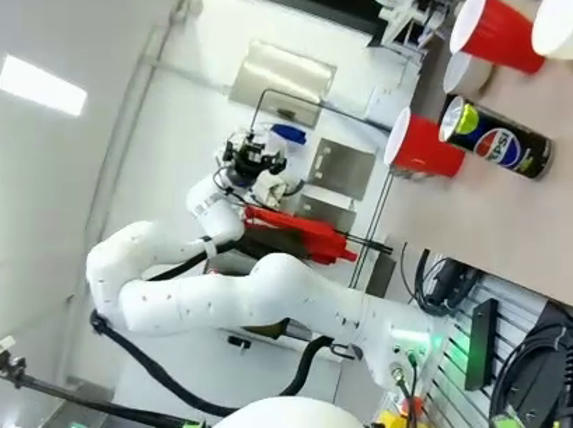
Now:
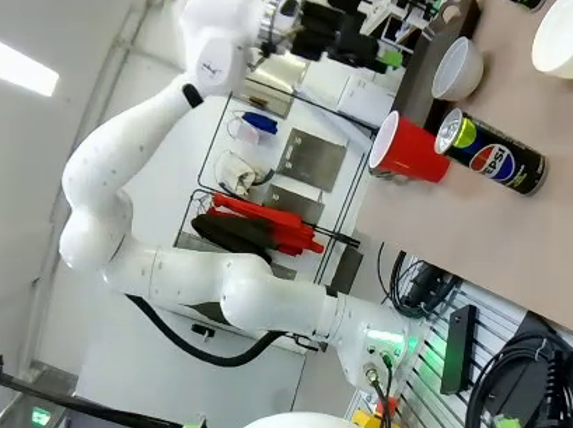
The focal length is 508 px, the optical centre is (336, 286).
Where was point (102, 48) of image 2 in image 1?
[127, 66]
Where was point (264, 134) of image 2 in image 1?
[293, 145]
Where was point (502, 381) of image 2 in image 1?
[523, 372]
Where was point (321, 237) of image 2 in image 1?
[354, 245]
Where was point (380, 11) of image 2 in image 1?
[401, 17]
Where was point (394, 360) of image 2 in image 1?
[419, 358]
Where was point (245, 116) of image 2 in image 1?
[274, 128]
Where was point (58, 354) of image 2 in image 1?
[94, 370]
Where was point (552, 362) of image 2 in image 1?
[571, 350]
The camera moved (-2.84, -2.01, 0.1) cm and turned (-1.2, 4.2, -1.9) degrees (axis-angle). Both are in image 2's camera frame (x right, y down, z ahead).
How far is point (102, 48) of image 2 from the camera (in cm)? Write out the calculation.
Same point in image 1: (127, 66)
Lens distortion: too large to triangulate
Depth ≈ 358.5 cm
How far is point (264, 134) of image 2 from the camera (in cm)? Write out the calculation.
Same point in image 1: (293, 145)
Lens distortion: small
Without the rotation = (293, 145) rotated by (1.2, -4.2, 1.9) degrees = (260, 130)
Disparity in x = 260 − 264 = -4 px, too small to triangulate
Depth ≈ 459.4 cm
